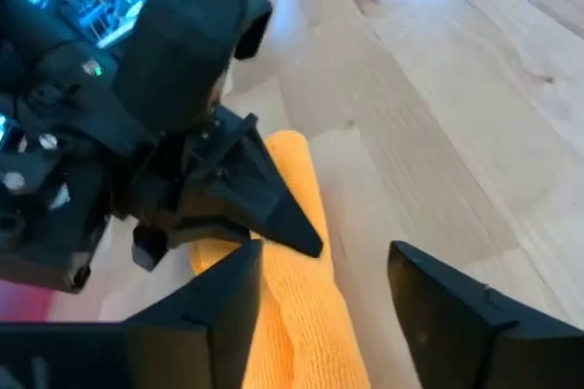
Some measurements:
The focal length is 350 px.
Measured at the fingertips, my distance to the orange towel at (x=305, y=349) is 7.6 centimetres.
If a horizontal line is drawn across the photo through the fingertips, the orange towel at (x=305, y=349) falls below it.
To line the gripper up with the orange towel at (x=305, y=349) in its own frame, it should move 0.6 centimetres left and 6.8 centimetres down.
